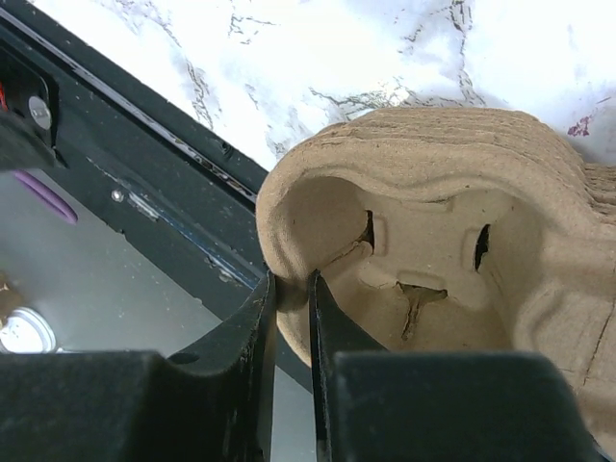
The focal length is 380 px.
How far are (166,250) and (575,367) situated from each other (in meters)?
0.310

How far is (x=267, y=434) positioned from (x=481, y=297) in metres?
0.107

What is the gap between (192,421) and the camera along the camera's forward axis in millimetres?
44

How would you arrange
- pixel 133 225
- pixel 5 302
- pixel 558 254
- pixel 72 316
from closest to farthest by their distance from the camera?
pixel 558 254, pixel 133 225, pixel 72 316, pixel 5 302

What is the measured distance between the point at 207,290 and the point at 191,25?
0.205m

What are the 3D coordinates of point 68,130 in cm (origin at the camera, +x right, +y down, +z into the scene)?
(-21.9, -9.3, 33.8)

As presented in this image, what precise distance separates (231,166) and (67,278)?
1.130ft

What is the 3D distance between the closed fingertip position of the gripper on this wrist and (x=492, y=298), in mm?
79

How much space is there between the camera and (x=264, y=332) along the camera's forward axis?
0.092m

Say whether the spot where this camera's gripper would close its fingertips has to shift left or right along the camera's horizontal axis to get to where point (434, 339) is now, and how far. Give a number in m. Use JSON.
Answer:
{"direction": "right", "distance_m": 0.055}

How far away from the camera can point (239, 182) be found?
270 mm

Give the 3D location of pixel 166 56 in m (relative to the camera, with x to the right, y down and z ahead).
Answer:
(-0.096, -0.117, 0.248)

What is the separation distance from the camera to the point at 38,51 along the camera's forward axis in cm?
31.6

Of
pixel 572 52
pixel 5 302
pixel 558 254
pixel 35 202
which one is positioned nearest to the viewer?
pixel 558 254

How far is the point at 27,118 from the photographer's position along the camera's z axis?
1.153 feet

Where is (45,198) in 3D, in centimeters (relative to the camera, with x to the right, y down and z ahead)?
(-29.1, -3.8, 41.1)

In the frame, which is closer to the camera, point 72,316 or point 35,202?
point 35,202

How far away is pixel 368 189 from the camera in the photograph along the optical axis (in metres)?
0.111

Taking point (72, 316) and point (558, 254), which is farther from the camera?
point (72, 316)

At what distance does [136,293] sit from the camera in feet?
1.312

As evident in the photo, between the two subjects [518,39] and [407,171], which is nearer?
[407,171]

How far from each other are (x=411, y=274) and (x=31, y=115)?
0.375m

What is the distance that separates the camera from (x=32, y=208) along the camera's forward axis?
1.447 ft

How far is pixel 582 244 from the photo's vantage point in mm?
91

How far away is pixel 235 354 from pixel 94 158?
1.081ft

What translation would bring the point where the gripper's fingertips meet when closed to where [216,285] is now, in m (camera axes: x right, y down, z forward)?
(-0.074, 0.025, 0.172)

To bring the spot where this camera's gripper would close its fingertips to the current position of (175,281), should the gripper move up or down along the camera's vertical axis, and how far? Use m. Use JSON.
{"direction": "down", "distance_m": 0.026}
